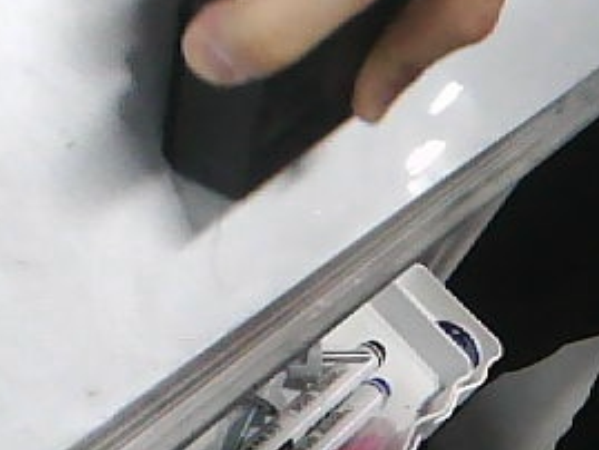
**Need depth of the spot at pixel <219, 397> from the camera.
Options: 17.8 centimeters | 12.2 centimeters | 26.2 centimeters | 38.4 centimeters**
38.4 centimeters

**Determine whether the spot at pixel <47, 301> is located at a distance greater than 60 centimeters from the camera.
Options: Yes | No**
No

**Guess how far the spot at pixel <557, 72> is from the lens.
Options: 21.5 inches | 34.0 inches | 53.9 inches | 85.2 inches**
21.5 inches

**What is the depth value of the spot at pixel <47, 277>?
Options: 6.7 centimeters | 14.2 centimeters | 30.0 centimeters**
30.0 centimeters

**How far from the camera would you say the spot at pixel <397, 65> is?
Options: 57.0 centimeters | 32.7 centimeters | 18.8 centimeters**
32.7 centimeters

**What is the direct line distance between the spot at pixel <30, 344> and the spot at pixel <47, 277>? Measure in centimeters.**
2.0 centimeters

